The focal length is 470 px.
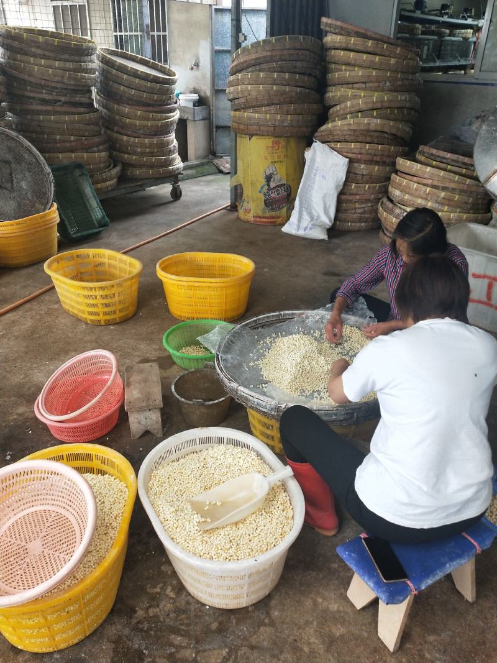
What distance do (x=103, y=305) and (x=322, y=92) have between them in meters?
3.49

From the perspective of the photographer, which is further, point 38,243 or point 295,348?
point 38,243

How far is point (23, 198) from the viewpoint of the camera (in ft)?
12.6

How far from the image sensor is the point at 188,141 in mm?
8023

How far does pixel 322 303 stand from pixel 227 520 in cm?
209

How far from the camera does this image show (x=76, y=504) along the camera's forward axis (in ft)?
4.60

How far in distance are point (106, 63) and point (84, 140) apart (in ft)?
2.69

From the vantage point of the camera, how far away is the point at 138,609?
1405 mm

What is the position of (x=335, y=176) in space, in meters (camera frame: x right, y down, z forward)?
(0.82, -1.47, 4.46)

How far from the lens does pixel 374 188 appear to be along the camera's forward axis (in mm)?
4535

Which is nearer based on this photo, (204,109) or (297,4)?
(297,4)

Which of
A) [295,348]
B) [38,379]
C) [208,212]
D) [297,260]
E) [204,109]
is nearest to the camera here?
[295,348]

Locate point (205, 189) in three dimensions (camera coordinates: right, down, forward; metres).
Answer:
(-0.59, -1.93, 6.45)

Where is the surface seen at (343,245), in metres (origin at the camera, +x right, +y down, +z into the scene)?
(0.89, -0.80, 4.41)

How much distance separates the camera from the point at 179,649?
131 centimetres

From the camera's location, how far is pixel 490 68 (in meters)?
4.54

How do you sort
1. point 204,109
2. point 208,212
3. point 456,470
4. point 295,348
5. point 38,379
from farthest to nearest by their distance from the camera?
point 204,109 → point 208,212 → point 38,379 → point 295,348 → point 456,470

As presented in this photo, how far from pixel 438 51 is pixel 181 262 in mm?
5228

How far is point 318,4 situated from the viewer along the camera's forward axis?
15.9 feet

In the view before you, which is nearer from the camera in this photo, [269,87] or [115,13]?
[269,87]

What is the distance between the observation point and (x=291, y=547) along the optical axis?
63.1 inches

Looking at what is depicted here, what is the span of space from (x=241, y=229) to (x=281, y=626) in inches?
155

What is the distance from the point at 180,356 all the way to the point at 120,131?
355cm
